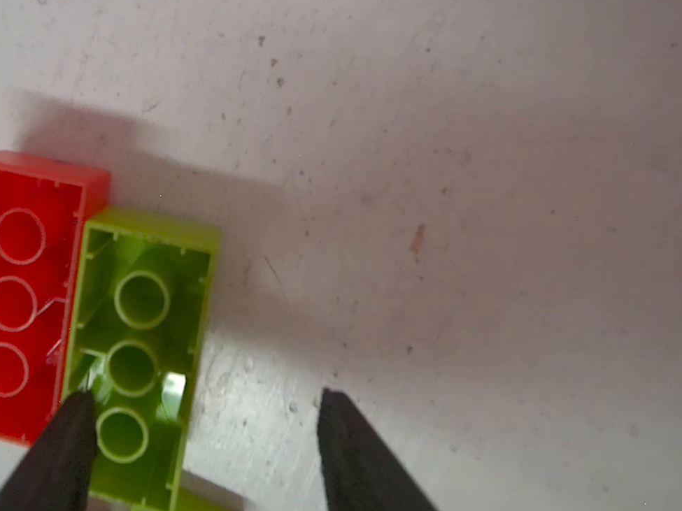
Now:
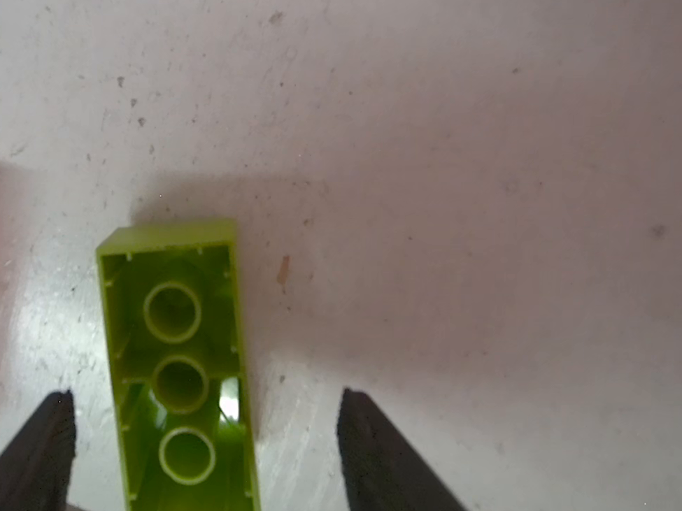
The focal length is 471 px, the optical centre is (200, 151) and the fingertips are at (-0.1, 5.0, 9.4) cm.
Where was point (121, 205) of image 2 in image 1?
[253, 167]
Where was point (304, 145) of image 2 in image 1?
[448, 113]
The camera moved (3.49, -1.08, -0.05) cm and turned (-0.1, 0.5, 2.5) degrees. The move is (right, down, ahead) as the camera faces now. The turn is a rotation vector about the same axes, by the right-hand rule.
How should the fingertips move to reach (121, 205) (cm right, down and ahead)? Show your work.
In image 1: (253, 167)
Lens distortion: small
With the camera's turn undone = (253, 167) rotated by (0.1, -0.5, -2.5) degrees = (249, 164)
Disparity in x = 249 - 121 = 128 px
Pixels from centre = 249 - 200 = 49 px
Depth = (focal length * move right - pixels from centre * move ahead) / disparity = (471 * 3.49 - 49 * (-0.05)) / 128 = (1643.79 - (-2.45)) / 128 = 1646.24 / 128 = 12.9 cm
Right of the camera = (x - centre x) * depth / focal length = (121 - 200) * 12.9 / 471 = -2.2 cm
Down from the camera = (y - centre y) * depth / focal length = (205 - 151) * 12.9 / 471 = 1.5 cm
Offset = (right, down, depth) - fingertips = (-2.2, 1.5, 12.9) - (-0.1, 5.0, 9.4) = (-2.1, -3.5, 3.5) cm
Between the fingers? no
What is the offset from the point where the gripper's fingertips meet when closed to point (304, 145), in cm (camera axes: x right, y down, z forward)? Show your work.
In image 1: (448, 113)
Lens distortion: small
With the camera's turn undone = (448, 113) rotated by (0.1, -0.5, -2.5) degrees = (441, 102)
Disparity in x = 441 - 304 = 137 px
Pixels from centre = 441 - 200 = 241 px
Depth = (focal length * move right - pixels from centre * move ahead) / disparity = (471 * 3.49 - 241 * (-0.05)) / 137 = (1643.79 - (-12.05)) / 137 = 1655.84 / 137 = 12.1 cm
Right of the camera = (x - centre x) * depth / focal length = (304 - 200) * 12.1 / 471 = 2.7 cm
Down from the camera = (y - centre y) * depth / focal length = (145 - 151) * 12.1 / 471 = -0.2 cm
Offset = (right, down, depth) - fingertips = (2.7, -0.2, 12.1) - (-0.1, 5.0, 9.4) = (2.8, -5.2, 2.7) cm
Between the fingers? no
